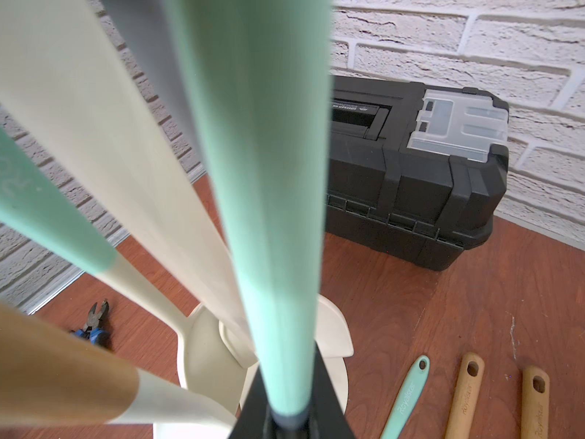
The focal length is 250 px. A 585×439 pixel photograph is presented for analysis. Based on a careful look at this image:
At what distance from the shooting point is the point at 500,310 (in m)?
0.34

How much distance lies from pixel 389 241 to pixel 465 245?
0.313 ft

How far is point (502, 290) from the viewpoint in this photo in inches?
13.99

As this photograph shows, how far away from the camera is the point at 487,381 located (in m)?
0.30

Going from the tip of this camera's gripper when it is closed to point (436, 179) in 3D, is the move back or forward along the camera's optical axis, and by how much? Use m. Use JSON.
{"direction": "forward", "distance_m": 0.165}

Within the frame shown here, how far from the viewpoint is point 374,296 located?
370mm

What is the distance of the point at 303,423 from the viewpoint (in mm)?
64

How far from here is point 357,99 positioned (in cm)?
35.3

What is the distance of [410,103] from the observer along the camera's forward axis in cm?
32.9

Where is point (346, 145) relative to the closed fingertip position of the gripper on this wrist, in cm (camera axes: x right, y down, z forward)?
(6.4, -13.4, 20.3)

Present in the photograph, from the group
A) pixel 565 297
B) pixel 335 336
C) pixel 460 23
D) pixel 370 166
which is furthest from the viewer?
pixel 565 297

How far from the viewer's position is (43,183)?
0.08 metres

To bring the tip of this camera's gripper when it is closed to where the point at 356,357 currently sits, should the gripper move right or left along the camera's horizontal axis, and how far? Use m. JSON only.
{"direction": "right", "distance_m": 0.083}

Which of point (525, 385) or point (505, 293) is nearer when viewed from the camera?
point (525, 385)

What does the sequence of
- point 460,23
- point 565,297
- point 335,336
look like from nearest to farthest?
point 335,336
point 460,23
point 565,297

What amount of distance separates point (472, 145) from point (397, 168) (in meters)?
0.09

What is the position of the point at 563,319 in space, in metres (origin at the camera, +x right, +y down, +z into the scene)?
(0.359, 0.123, 0.326)

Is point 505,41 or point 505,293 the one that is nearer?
point 505,41

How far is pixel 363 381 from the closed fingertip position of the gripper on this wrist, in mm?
271

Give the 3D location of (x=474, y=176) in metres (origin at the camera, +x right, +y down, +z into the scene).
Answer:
(0.191, -0.043, 0.256)

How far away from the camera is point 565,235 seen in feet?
1.26

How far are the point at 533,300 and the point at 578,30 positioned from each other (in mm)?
304

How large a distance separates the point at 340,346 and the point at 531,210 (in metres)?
0.41

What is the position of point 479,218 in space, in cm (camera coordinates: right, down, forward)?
(20.8, -0.1, 27.2)

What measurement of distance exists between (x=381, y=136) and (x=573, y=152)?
0.840ft

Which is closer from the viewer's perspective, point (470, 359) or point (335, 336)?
point (335, 336)

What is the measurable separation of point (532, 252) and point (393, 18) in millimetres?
390
